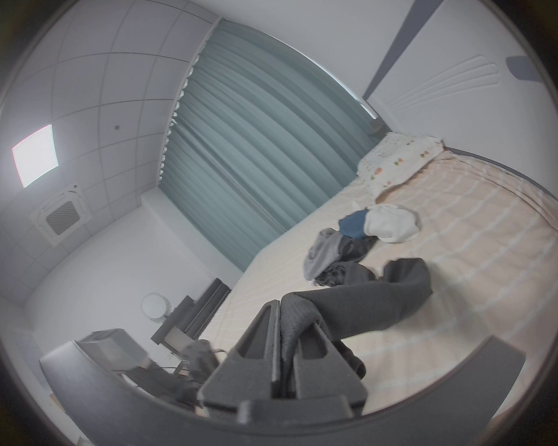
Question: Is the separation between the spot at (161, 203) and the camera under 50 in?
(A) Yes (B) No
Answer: B

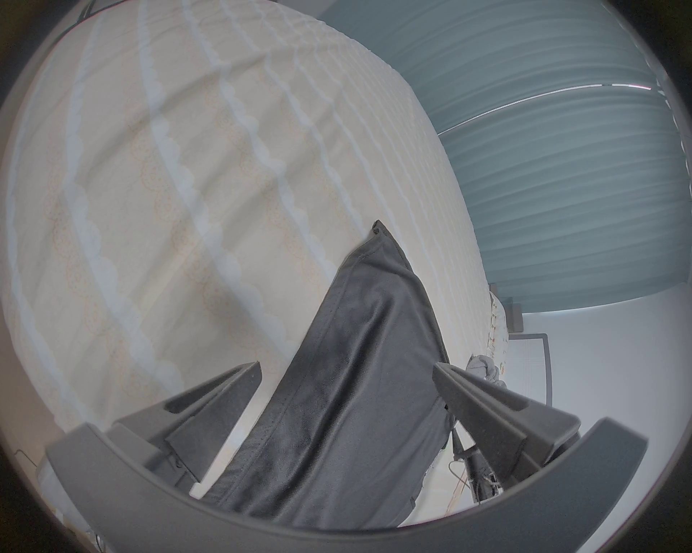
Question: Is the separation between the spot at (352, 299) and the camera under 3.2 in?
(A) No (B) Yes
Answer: A

